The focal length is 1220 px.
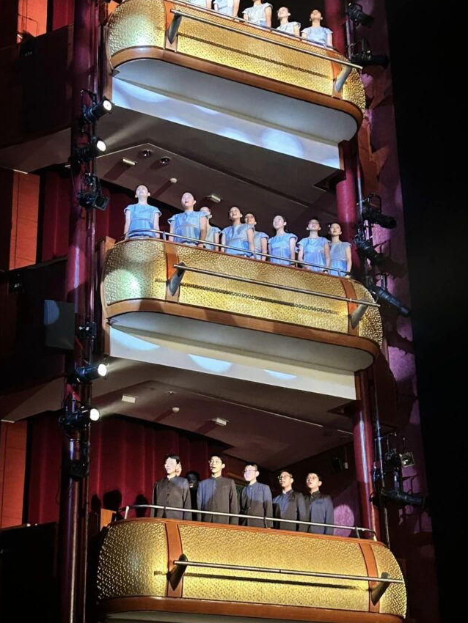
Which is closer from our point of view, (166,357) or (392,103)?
(166,357)

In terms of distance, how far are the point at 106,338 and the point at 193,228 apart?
5.50 feet

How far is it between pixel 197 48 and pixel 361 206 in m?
2.70

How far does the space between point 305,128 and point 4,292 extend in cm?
416

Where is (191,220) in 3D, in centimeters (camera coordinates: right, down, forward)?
(-46, -98, 1314)

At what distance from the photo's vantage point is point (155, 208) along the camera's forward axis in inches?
511

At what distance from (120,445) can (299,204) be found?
3797mm

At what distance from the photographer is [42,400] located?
13.2 m

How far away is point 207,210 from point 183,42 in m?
1.88

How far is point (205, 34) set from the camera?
1359cm

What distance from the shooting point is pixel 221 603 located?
11.0m

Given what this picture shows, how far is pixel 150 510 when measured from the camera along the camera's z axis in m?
12.9

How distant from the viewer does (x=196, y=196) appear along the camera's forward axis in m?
15.2

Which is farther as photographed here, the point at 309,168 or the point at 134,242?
the point at 309,168

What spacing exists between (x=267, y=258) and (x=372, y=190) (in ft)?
7.25

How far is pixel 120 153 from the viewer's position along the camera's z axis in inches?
560

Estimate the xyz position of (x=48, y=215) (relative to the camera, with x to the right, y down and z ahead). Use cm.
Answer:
(-220, -115, 1451)

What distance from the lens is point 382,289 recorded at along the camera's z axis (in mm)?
14241

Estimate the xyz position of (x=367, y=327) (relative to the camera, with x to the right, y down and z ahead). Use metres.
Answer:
(1.46, 0.18, 13.30)

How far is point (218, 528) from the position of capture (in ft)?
37.2

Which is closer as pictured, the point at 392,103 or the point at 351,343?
the point at 351,343
